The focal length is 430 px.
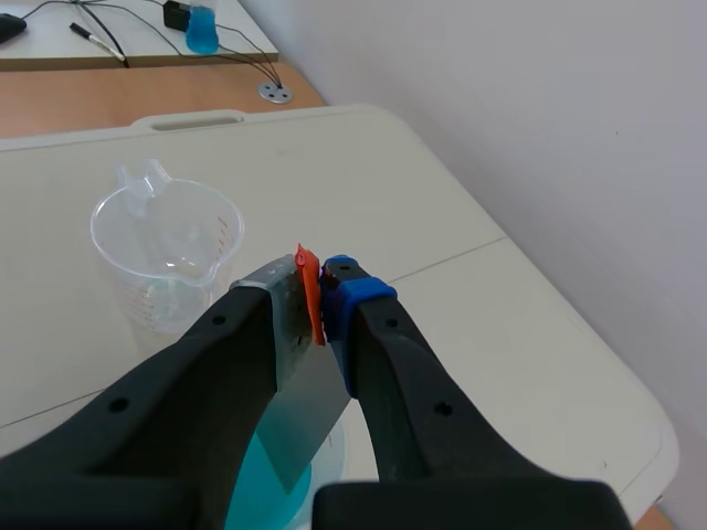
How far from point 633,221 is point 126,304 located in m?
0.56

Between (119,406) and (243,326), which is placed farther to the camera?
(243,326)

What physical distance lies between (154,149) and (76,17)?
0.69 metres

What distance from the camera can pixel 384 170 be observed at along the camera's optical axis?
0.53 meters

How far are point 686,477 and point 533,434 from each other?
0.37m

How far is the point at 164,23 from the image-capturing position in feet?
3.12

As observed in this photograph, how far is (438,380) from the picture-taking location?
2.84 inches

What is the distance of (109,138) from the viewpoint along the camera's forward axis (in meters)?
0.43

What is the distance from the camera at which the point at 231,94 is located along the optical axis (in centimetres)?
88.8

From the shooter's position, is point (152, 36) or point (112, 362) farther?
point (152, 36)

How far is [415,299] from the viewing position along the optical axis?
42.5 cm

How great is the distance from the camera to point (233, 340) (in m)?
0.09

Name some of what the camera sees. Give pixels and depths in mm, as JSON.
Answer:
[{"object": "orange handle", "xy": [307, 285], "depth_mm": 121}]

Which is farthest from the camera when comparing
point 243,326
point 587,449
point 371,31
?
point 371,31

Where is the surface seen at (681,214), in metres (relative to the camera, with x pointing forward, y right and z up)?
(0.484, 0.365, 0.054)

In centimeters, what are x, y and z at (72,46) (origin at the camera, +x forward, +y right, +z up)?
(81.6, -55.1, 41.3)

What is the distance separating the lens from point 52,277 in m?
0.33

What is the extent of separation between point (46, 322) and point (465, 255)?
0.39 metres
